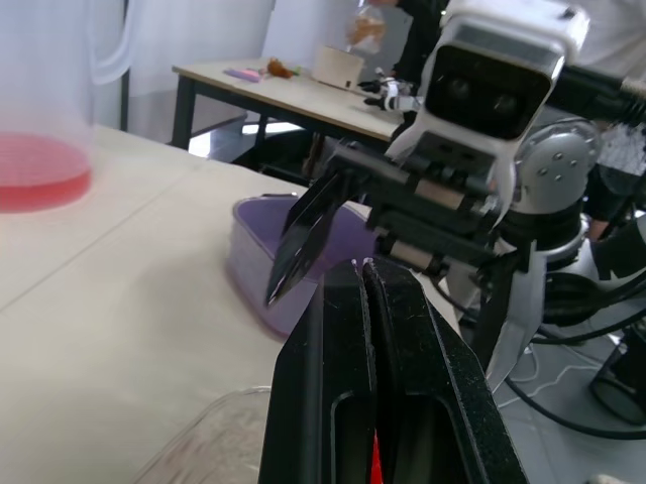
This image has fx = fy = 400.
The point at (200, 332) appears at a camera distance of 0.33 metres.
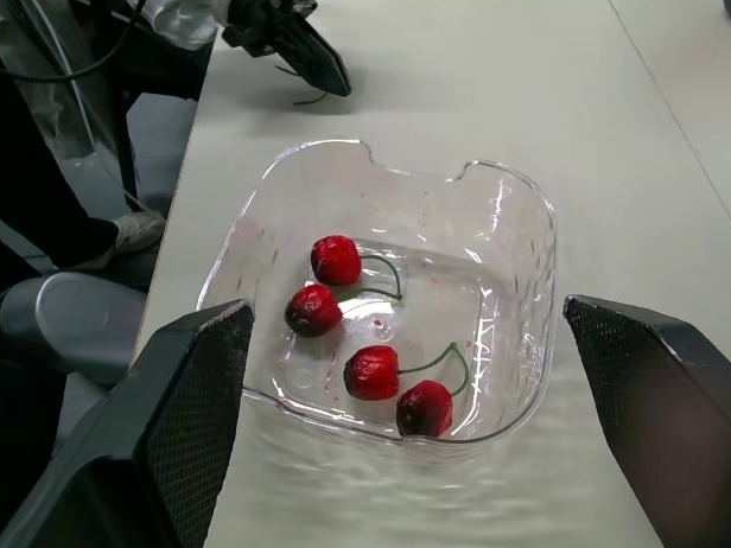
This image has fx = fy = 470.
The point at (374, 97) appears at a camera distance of 0.39 metres.
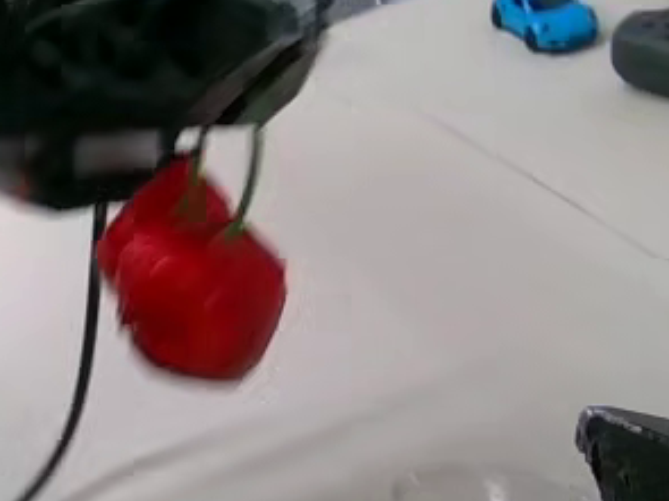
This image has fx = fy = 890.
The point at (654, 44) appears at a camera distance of 0.54 metres.
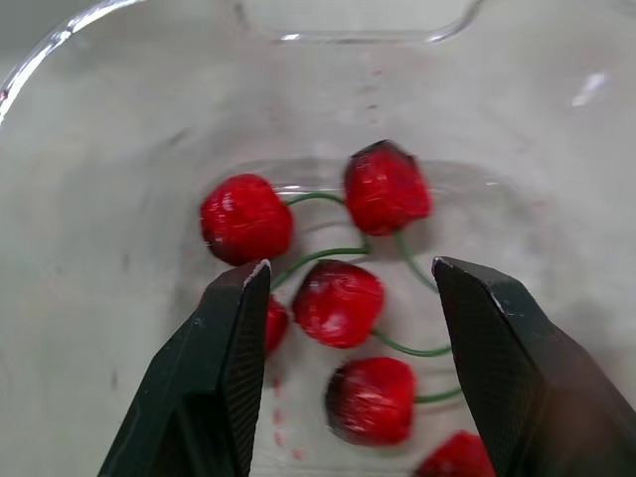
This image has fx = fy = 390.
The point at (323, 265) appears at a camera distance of 0.14 metres.
